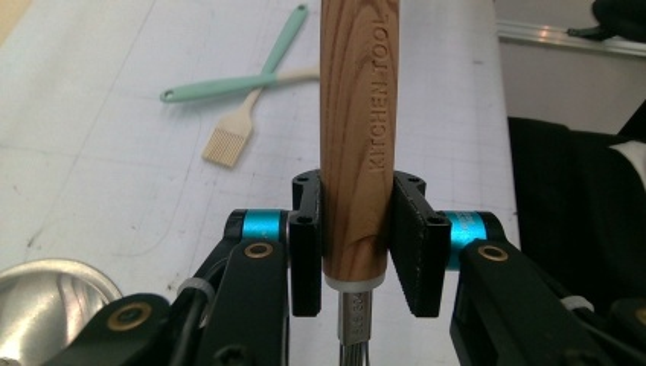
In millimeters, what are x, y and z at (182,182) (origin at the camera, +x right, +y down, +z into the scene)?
(-118, 0, 276)

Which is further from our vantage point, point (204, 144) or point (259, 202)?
point (204, 144)

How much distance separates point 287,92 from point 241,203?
0.116 m

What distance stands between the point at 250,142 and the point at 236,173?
31 mm

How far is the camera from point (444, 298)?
24.0cm

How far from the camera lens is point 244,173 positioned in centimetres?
28.0

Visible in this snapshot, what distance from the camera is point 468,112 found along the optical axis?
1.005 feet

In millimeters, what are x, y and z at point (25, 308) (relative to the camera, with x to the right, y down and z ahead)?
(-209, 89, 231)

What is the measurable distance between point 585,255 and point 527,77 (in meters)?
0.965

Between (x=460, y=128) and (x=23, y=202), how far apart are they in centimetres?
37.7

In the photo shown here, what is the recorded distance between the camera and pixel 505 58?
3.691 feet

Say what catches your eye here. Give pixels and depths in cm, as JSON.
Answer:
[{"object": "whisk", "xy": [358, 145], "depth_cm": 8.1}]

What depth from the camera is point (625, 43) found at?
115.2 cm

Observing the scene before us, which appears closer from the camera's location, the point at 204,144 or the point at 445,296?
the point at 445,296

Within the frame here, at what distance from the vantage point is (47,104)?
0.307 metres

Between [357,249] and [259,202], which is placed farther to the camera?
[259,202]

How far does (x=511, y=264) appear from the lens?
6.7 cm

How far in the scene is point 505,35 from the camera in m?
1.145
